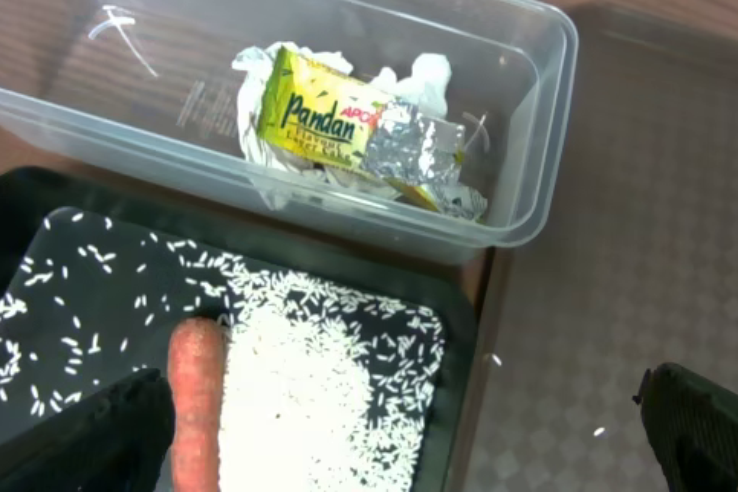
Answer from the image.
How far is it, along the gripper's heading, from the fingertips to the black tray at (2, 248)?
0.165 meters or so.
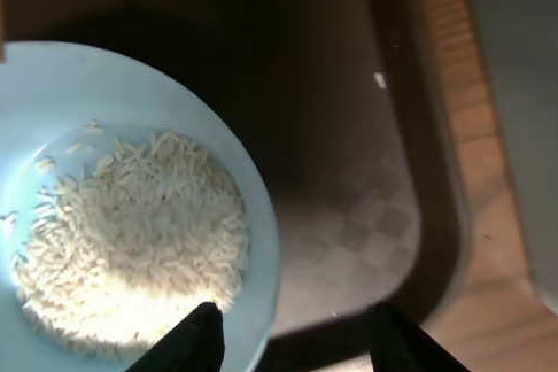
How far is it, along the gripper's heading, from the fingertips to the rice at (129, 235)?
0.041 meters or so.
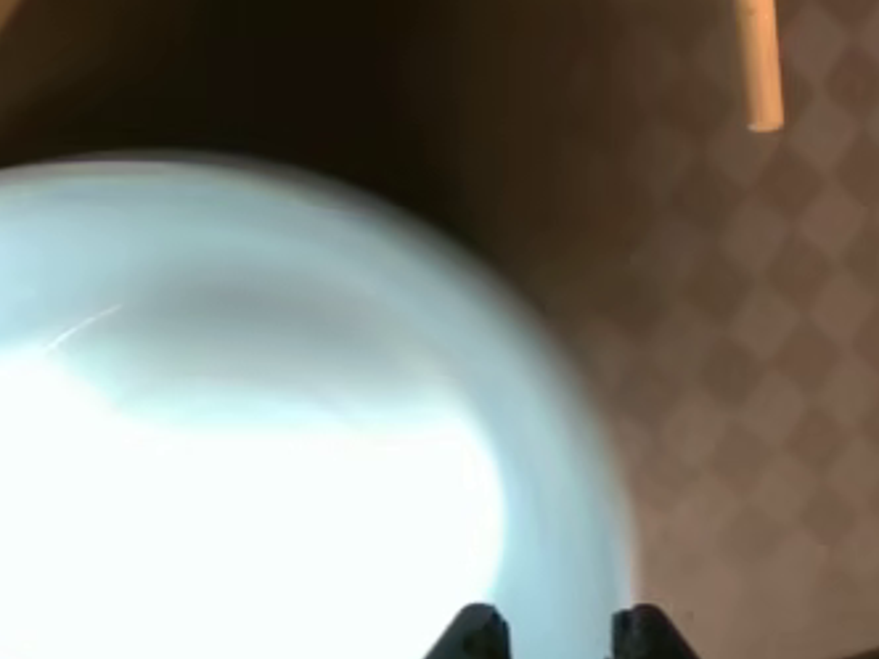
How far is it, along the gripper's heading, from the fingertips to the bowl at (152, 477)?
0.044 meters or so.
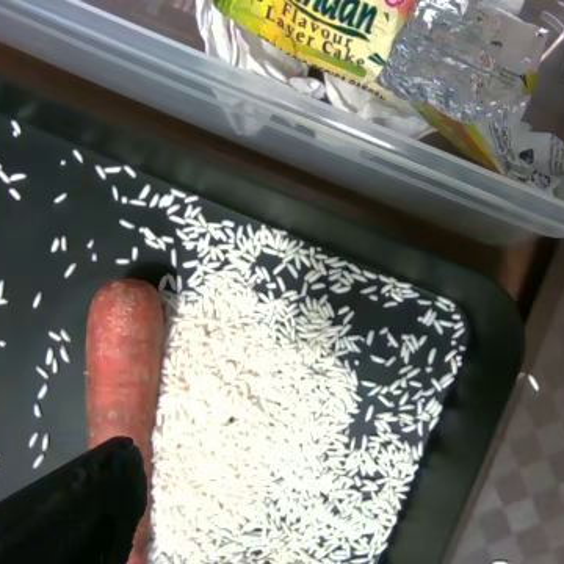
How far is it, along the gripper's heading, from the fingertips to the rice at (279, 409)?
0.094 meters or so.
